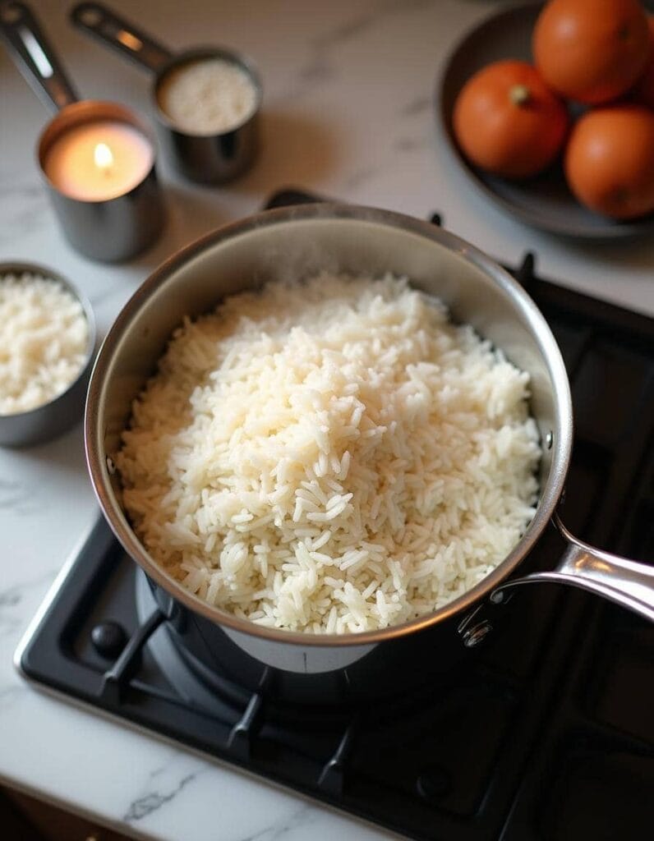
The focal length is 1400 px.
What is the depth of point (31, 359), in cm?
68.7
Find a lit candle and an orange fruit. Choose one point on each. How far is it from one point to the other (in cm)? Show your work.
Lit candle: at (99, 160), depth: about 73.8 cm
Orange fruit: at (509, 120), depth: about 72.4 cm
Difference across the image: about 21.5 cm
Depth difference = 73.8 - 72.4 = 1.4 cm
Straight-line distance = sqrt(difference across the image^2 + depth difference^2) = sqrt(21.5^2 + 1.4^2) = 21.5 cm
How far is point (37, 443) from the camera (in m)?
0.701
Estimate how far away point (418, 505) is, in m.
0.613
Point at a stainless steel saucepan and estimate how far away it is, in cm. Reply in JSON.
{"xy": [350, 254], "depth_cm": 68.6}
